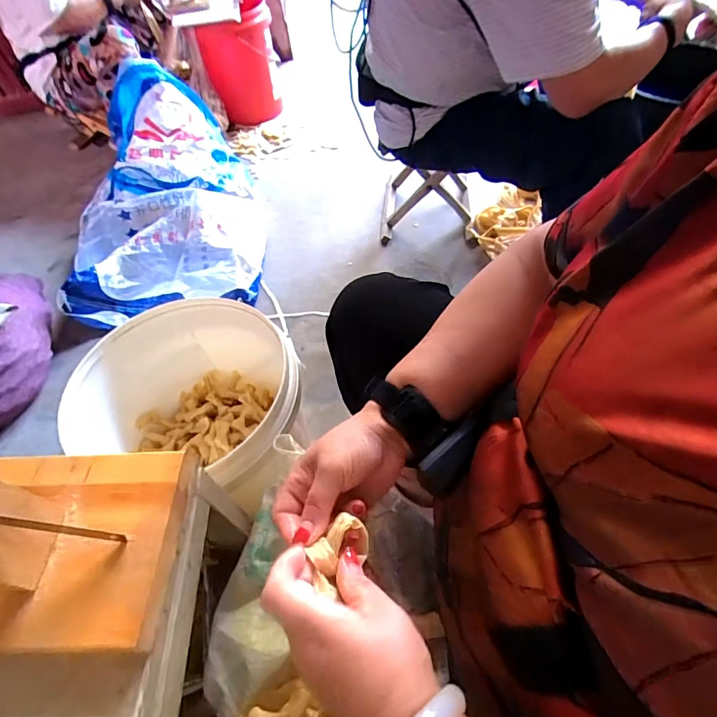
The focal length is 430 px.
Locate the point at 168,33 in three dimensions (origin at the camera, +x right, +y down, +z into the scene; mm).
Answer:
(-731, -1258, 1653)

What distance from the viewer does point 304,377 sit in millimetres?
986

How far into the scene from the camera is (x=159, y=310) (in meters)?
0.657

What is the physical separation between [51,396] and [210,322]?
0.589 meters

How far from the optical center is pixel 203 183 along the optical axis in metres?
1.253

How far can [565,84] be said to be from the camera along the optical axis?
23.93 inches

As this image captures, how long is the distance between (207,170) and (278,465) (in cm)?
102.0

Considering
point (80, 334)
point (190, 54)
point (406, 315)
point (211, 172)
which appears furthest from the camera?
point (190, 54)

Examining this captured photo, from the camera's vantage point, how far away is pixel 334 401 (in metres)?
0.949

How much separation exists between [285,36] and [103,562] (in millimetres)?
2414

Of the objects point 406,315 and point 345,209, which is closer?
point 406,315

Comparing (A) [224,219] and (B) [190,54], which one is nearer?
(A) [224,219]

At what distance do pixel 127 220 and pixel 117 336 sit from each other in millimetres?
662

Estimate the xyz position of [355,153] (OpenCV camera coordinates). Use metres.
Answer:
(-0.008, -0.750, 1.549)

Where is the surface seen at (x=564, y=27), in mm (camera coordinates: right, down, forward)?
(294, -474, 584)

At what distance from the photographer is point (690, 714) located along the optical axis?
158 millimetres

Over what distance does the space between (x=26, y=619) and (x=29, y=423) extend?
31.50 inches

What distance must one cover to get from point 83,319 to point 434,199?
974 mm

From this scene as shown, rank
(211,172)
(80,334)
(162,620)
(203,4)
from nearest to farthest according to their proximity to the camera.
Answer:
(162,620), (80,334), (211,172), (203,4)

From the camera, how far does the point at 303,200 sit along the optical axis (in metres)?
1.375

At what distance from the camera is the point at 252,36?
1.502 metres

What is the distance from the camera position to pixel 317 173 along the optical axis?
1494mm

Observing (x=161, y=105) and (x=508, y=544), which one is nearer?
(x=508, y=544)
